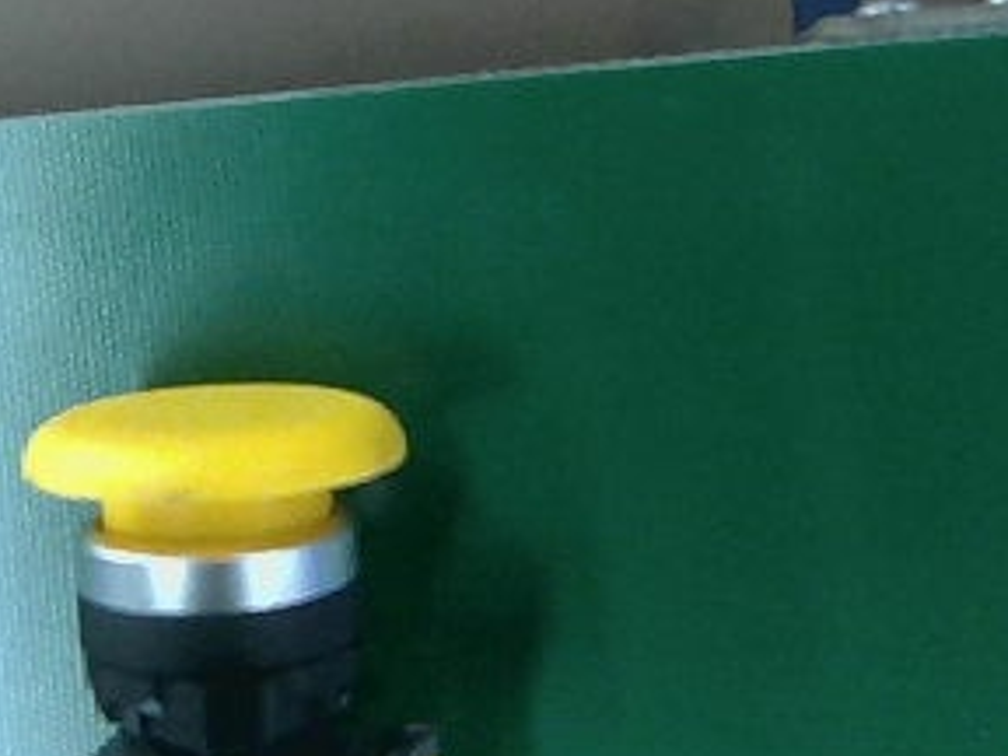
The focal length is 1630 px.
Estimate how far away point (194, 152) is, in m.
0.190
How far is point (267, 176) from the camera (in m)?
0.190
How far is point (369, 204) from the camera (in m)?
0.189
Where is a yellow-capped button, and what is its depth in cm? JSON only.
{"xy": [222, 467], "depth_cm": 17.0}
